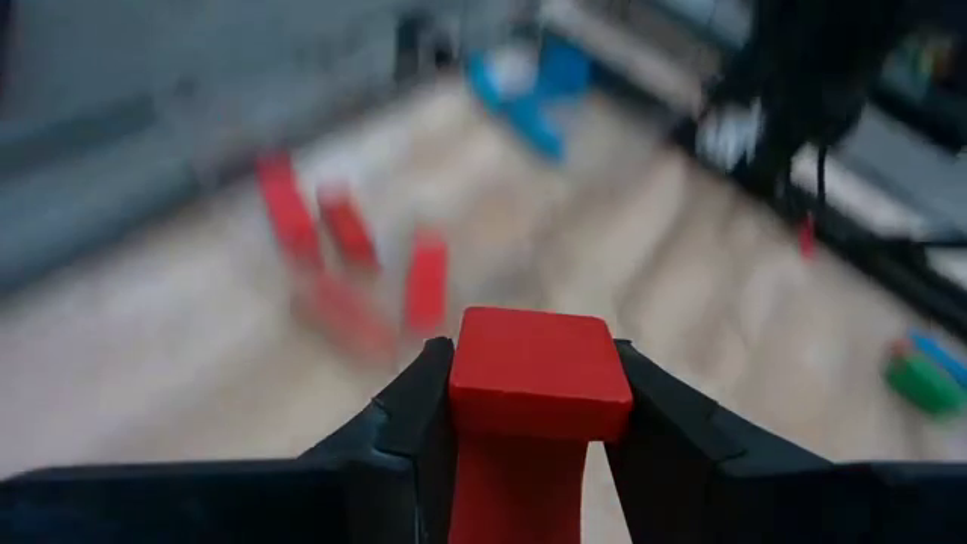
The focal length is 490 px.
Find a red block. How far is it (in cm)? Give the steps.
Location: (340, 216)
Endpoints: (328, 191), (366, 268)
Apparent size = sqrt((366 - 328)**2 + (268 - 191)**2) = 86 px
True size ~ 7.7 cm
Depth = focal length * true size / apparent size = 490 * 7.7 / 86 = 43.9 cm
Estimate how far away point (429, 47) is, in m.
0.585
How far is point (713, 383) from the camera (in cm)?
43.5
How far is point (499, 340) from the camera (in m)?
0.094
